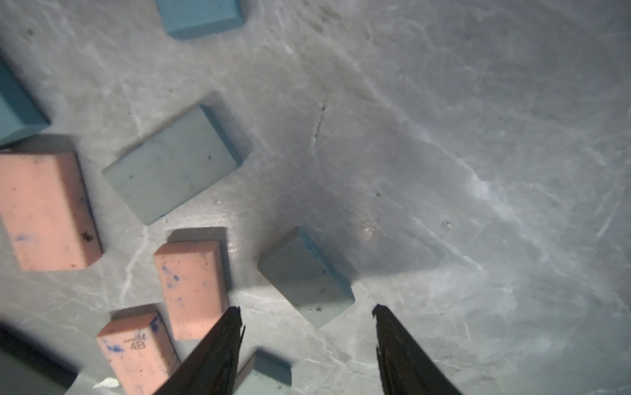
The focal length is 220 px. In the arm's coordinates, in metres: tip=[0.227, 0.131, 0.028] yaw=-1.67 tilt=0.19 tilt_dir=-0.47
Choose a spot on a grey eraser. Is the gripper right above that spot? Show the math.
Grey eraser: at (304, 277)
Going straight down, the gripper lands at: (308, 299)
Error right in the image ≈ -0.002 m
Error up in the image ≈ 0.012 m
Image right, in the arm's axes = (cos(yaw), sin(yaw)) = (cos(-1.67), sin(-1.67)) = (-0.099, -0.995)
Image up, in the arm's axes = (-sin(yaw), cos(yaw)) = (0.995, -0.099)
Move = error right · image right + error up · image up = -0.002 · (-0.099, -0.995) + 0.012 · (0.995, -0.099) = (0.012, 0.001) m
Target = tip + move = (0.227, 0.131) + (0.012, 0.001) = (0.239, 0.132) m
Distance to move = √(0.012² + 0.001²) = 0.012 m
Lined up (within 0.02 m)? 0.012 < 0.02, so yes
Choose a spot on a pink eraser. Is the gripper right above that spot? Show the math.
Pink eraser: at (193, 287)
Going straight down, the gripper lands at: (308, 299)
Error right in the image ≈ -0.051 m
Error up in the image ≈ 0.010 m
Image right, in the arm's axes = (cos(yaw), sin(yaw)) = (cos(-1.67), sin(-1.67)) = (-0.099, -0.995)
Image up, in the arm's axes = (-sin(yaw), cos(yaw)) = (0.995, -0.099)
Move = error right · image right + error up · image up = -0.051 · (-0.099, -0.995) + 0.010 · (0.995, -0.099) = (0.015, 0.050) m
Target = tip + move = (0.227, 0.131) + (0.015, 0.050) = (0.242, 0.181) m
Distance to move = √(0.015² + 0.050²) = 0.052 m
Lined up (within 0.02 m)? 0.052 ≥ 0.02, so no
